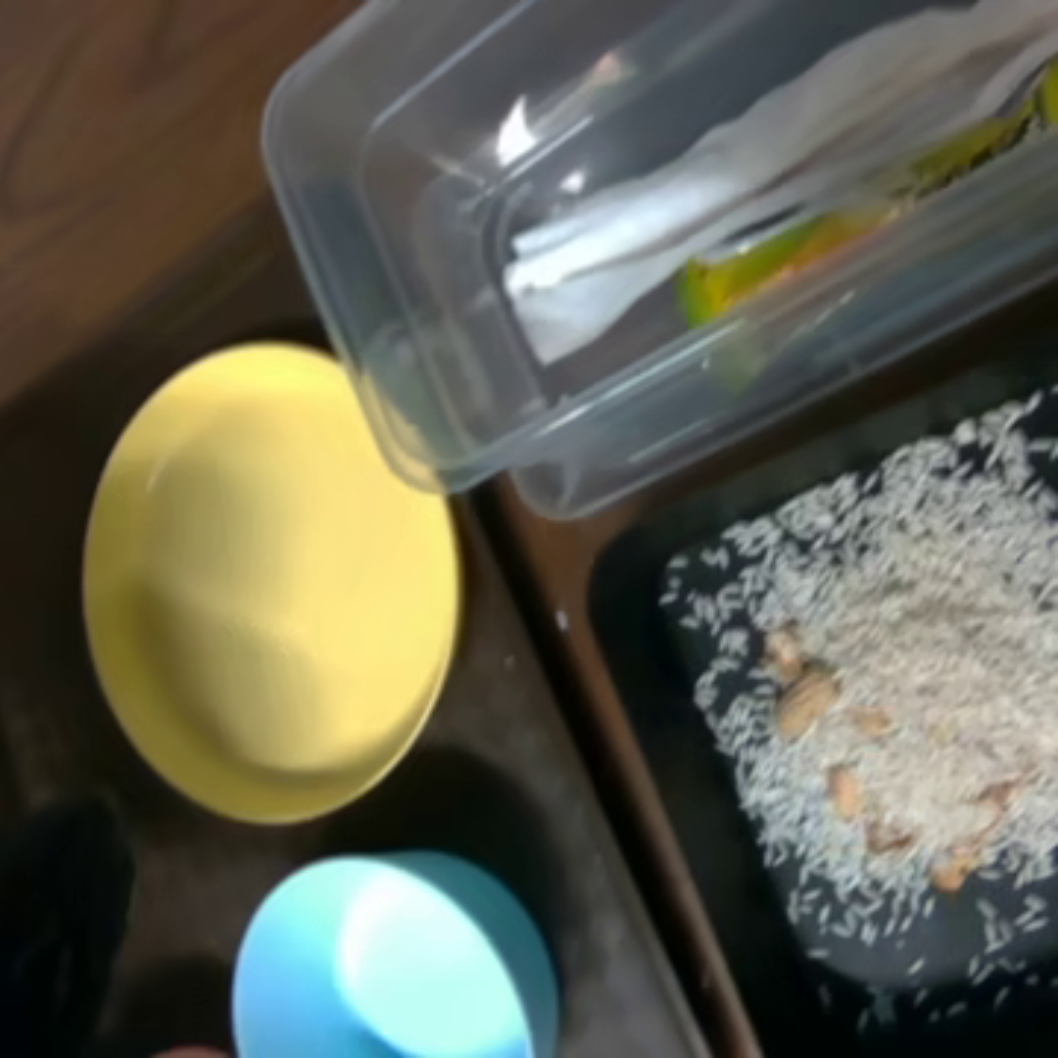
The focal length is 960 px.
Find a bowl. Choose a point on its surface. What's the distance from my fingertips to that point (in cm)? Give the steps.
Where the fingertips would meet: at (583, 874), depth: about 9.5 cm
Bowl: at (395, 953), depth: about 36.2 cm
Forward = object depth - fingertip depth = 36.2 - 9.5 = 26.7 cm
Right of the fingertips: about -7.2 cm
Down from the fingertips: about 12.9 cm
Distance = sqrt(forward^2 + right^2 + down^2) = sqrt(26.7^2 + (-7.2)^2 + 12.9^2) = 30.5 cm
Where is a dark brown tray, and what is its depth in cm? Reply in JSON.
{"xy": [486, 797], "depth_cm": 35.0}
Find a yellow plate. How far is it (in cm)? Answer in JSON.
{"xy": [271, 556], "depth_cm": 38.6}
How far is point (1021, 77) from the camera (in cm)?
26.2
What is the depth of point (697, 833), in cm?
31.5
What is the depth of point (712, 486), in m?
0.318
